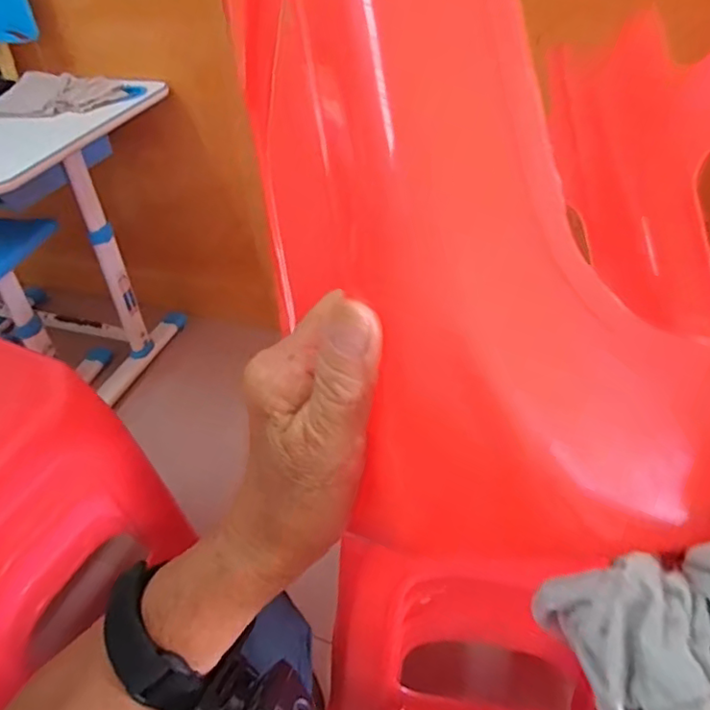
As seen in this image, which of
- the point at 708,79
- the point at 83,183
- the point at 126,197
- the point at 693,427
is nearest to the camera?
the point at 693,427

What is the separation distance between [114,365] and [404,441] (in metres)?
1.353

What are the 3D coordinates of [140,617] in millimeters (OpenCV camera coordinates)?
(-93, 111, 256)

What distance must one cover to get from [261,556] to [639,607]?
13.1cm

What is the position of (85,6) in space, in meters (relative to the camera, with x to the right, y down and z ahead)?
(-0.560, -0.726, 1.145)

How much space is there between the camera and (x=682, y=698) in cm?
15.1

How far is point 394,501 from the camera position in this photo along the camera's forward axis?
21.1 cm

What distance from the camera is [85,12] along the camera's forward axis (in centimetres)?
114.7

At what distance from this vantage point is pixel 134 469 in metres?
0.646

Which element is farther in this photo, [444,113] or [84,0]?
[84,0]

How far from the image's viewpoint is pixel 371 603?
1.769ft

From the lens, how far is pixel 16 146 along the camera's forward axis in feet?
3.240

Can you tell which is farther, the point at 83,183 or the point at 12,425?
the point at 83,183

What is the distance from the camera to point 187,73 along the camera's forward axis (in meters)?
1.227

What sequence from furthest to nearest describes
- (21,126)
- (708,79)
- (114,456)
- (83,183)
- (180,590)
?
(83,183)
(21,126)
(114,456)
(708,79)
(180,590)

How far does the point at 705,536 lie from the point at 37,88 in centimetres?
130.3

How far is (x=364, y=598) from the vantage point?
0.534m

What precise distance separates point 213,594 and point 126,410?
1209mm

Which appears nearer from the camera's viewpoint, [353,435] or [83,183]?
[353,435]

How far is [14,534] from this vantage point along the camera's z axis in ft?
1.784

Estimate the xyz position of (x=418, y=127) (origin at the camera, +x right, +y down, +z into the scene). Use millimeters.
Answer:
(20, -75, 188)

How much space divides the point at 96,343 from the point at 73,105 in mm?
556

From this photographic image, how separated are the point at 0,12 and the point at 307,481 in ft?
4.375
